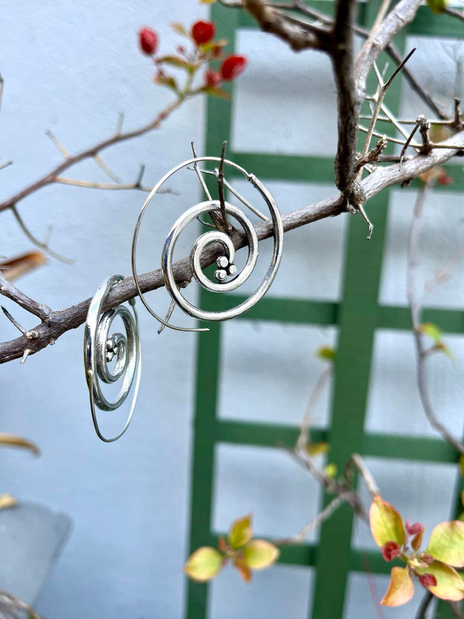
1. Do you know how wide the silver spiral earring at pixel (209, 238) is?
I'd estimate 3.9 cm.
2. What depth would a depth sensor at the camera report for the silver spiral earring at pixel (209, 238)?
I'd estimate 15.5 cm.
